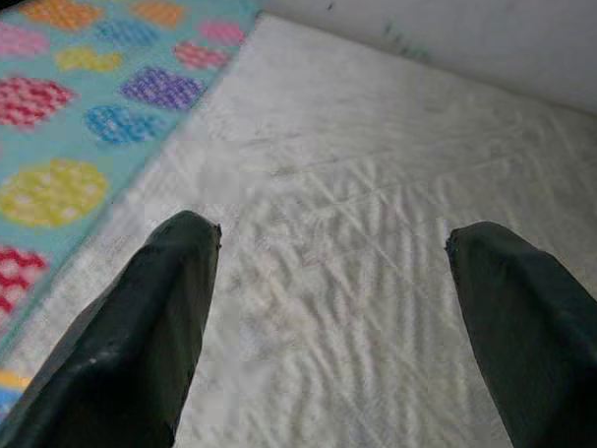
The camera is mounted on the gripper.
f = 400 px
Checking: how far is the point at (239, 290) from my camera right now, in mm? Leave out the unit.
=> 493
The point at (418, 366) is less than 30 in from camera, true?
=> Yes.
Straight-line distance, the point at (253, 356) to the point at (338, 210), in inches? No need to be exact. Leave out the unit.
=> 11
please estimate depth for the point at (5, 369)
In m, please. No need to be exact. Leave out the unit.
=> 0.37
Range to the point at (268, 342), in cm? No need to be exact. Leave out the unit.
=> 46
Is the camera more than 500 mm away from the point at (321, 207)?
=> Yes.
